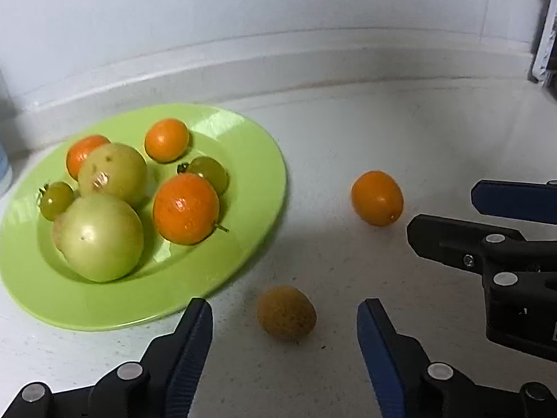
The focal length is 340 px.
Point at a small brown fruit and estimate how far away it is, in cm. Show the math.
Position in the image: (286, 314)
Edges: (264, 290), (306, 337)
Apparent span = √((306 − 264)² + (337 − 290)²) = 63 px
True span ≈ 3.0 cm
Depth = focal length × true span / apparent span = 340 × 3.0 / 63 = 16.2 cm
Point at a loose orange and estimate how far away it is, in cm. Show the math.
Position in the image: (377, 198)
Edges: (359, 176), (394, 222)
Apparent span = √((394 − 359)² + (222 − 176)²) = 58 px
True span ≈ 3.5 cm
Depth = focal length × true span / apparent span = 340 × 3.5 / 58 = 20.5 cm
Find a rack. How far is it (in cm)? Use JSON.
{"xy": [547, 36], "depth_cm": 34.9}
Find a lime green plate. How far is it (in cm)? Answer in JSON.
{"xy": [249, 152], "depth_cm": 24.5}
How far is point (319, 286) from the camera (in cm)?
18.6
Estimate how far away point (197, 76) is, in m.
0.310
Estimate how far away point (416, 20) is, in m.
0.340
